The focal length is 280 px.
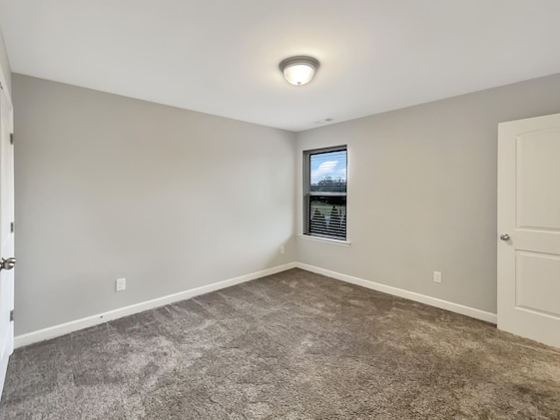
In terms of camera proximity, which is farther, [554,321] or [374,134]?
[374,134]

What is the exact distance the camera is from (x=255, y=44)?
1993 mm

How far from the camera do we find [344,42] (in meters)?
1.97

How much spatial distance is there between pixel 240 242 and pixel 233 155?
1.25 meters

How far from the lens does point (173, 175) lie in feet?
11.0

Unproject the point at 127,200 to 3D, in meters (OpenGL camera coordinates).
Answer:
(-1.63, 0.11, -3.01)

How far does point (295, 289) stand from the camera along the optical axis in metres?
3.83

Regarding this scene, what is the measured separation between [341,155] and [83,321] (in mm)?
3743

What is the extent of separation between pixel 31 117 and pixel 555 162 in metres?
4.54

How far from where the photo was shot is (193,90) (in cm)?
283

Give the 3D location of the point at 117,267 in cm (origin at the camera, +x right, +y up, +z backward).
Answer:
(-171, -61, -297)

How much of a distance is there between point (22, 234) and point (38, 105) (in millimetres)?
1154

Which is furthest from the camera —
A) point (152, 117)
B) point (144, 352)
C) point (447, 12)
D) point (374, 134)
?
point (374, 134)

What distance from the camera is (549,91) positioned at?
2.51 meters

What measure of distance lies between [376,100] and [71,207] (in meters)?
3.35

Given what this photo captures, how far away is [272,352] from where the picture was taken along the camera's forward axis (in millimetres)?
2364

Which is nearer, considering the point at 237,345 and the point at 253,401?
the point at 253,401

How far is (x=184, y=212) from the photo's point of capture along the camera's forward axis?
347 centimetres

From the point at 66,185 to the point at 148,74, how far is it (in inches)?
51.1

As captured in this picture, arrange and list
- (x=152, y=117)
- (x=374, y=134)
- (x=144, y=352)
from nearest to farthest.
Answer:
1. (x=144, y=352)
2. (x=152, y=117)
3. (x=374, y=134)

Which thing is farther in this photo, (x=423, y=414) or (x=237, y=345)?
(x=237, y=345)

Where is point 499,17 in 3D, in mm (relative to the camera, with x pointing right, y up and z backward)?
(1331, 1170, -1701)

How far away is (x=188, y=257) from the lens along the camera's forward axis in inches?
138
